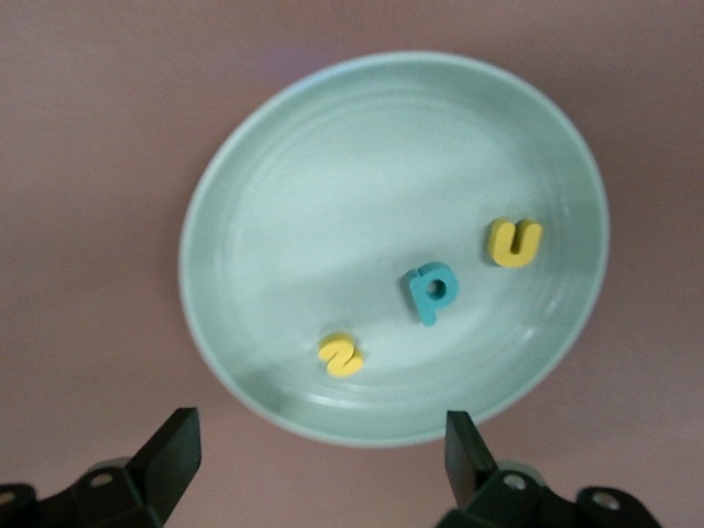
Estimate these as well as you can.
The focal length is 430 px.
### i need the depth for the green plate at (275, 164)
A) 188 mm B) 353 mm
A

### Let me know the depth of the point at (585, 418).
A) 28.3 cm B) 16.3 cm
A

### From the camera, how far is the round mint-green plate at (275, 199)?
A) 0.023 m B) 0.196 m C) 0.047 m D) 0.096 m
B

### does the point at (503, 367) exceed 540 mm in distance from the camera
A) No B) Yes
A

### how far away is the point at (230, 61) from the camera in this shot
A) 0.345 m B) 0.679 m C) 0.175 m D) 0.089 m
C

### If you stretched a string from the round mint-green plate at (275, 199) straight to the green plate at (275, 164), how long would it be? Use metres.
0.016 m

